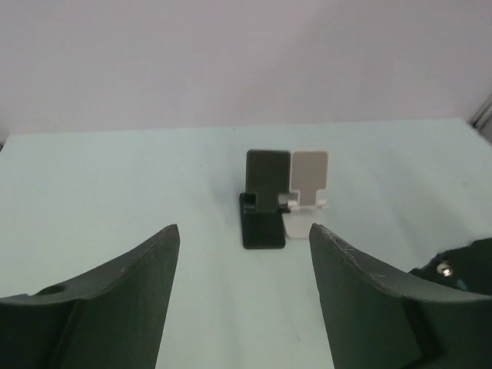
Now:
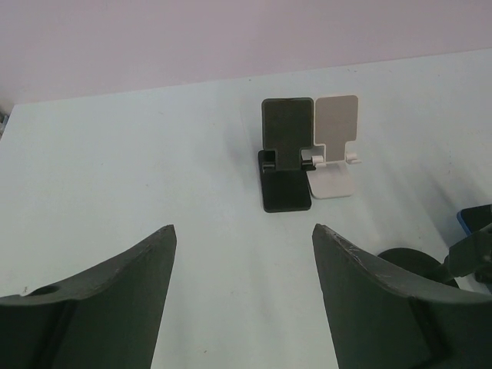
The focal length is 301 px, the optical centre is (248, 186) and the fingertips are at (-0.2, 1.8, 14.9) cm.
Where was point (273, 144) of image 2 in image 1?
[254, 188]
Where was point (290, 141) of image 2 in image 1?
[269, 187]
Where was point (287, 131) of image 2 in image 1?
[267, 178]
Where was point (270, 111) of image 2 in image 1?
[253, 159]
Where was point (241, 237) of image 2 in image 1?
[221, 271]
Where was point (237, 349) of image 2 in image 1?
out of view
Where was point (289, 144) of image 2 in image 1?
[268, 189]
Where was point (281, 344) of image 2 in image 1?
out of view
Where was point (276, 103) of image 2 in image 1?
[259, 153]
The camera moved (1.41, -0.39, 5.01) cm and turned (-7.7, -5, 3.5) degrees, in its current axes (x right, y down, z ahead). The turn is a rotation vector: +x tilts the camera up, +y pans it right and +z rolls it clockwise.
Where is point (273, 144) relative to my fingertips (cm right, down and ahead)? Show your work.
In image 1: (254, 188)
Lens distortion: small
With the camera's turn undone = (254, 188) rotated by (7.7, 5, -3.5) degrees = (279, 146)
Parallax in x = 279 − 273 = 6 px, too small to triangulate
Depth by eye ≈ 39.8 cm
Right of the camera = (x − centre x) × depth ÷ focal length = (273 − 248) × 39.8 ÷ 301 = 3.3 cm
Down from the camera = (y − centre y) × depth ÷ focal length = (144 − 186) × 39.8 ÷ 301 = -5.6 cm
Offset = (right, down, depth) − fingertips = (3.3, -5.6, 39.8) − (-0.2, 1.8, 14.9) = (3.5, -7.4, 24.9) cm
Would closing now pinch that exact spot? no
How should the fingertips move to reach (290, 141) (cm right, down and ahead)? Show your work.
In image 1: (269, 187)
Lens distortion: small
With the camera's turn undone = (269, 187) rotated by (7.7, 5, -3.5) degrees = (295, 144)
Parallax in x = 295 − 290 = 5 px, too small to triangulate
Depth by eye ≈ 39.8 cm
Right of the camera = (x − centre x) × depth ÷ focal length = (290 − 248) × 39.8 ÷ 301 = 5.6 cm
Down from the camera = (y − centre y) × depth ÷ focal length = (141 − 186) × 39.8 ÷ 301 = -6.0 cm
Offset = (right, down, depth) − fingertips = (5.6, -6.0, 39.8) − (-0.2, 1.8, 14.9) = (5.8, -7.8, 24.9) cm
Would closing now pinch that exact spot? no
